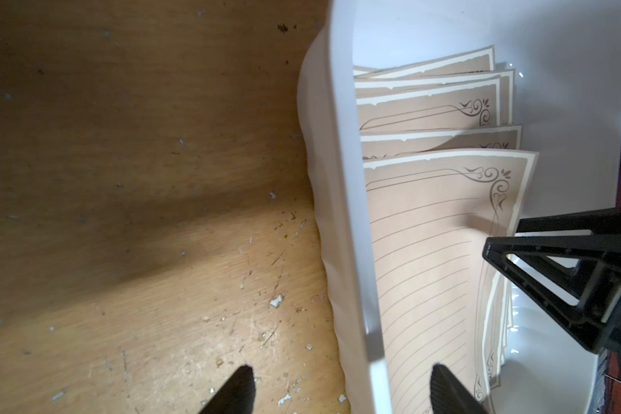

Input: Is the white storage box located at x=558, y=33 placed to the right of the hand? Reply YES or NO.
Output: YES.
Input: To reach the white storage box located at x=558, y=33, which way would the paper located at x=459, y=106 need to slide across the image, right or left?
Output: right
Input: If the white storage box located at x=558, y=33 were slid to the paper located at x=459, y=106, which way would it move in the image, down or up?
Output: down
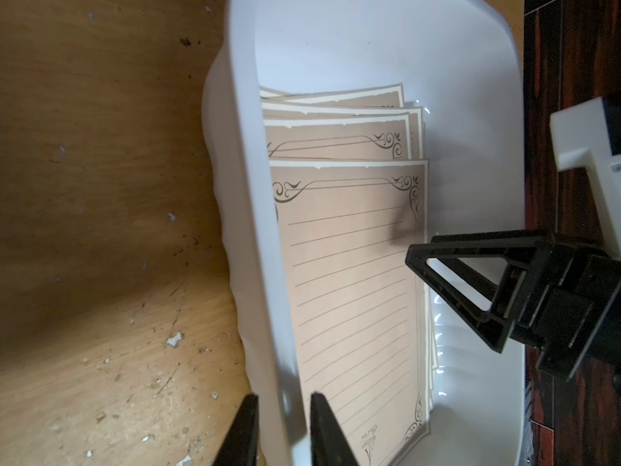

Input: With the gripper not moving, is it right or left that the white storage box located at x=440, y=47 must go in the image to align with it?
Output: left
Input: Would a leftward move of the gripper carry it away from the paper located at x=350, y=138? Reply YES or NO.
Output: YES.
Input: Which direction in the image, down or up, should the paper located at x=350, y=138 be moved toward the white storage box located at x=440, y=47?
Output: up
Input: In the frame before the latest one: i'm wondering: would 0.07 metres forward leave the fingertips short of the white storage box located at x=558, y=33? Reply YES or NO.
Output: YES.
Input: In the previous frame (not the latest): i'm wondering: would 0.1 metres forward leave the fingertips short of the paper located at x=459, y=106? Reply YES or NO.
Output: YES.
